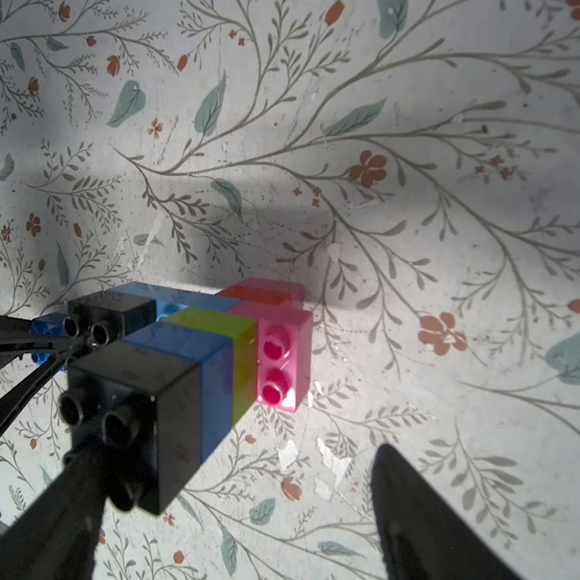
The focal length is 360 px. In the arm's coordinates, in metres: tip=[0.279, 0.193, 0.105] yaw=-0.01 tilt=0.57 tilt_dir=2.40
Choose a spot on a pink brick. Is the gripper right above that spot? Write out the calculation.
Pink brick: pixel (284, 324)
Spot straight below the gripper: (299, 391)
Gap right in the picture ≈ -0.006 m
Gap up in the picture ≈ 0.024 m
Picture right, in the arm's axes = (cos(yaw), sin(yaw)) = (cos(-0.01), sin(-0.01)) = (1.000, -0.010)
Picture up, in the arm's axes = (-sin(yaw), cos(yaw)) = (0.010, 1.000)
Move = gap right · picture right + gap up · picture up = -0.006 · (1.000, -0.010) + 0.024 · (0.010, 1.000) = (-0.006, 0.024) m
New position = tip + move = (0.279, 0.193) + (-0.006, 0.024) = (0.273, 0.217) m
Length of the move = √((-0.006)² + 0.024²) = 0.025 m
Lined up (within 0.02 m)? 0.025 ≥ 0.02, so no
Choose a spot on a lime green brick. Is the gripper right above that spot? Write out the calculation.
Lime green brick: pixel (233, 326)
Spot straight below the gripper: (299, 391)
Gap right in the picture ≈ -0.020 m
Gap up in the picture ≈ 0.025 m
Picture right, in the arm's axes = (cos(yaw), sin(yaw)) = (cos(-0.01), sin(-0.01)) = (1.000, -0.010)
Picture up, in the arm's axes = (-sin(yaw), cos(yaw)) = (0.010, 1.000)
Move = gap right · picture right + gap up · picture up = -0.020 · (1.000, -0.010) + 0.025 · (0.010, 1.000) = (-0.020, 0.025) m
New position = tip + move = (0.279, 0.193) + (-0.020, 0.025) = (0.259, 0.218) m
Length of the move = √((-0.020)² + 0.025²) = 0.032 m
Lined up (within 0.02 m)? 0.032 ≥ 0.02, so no
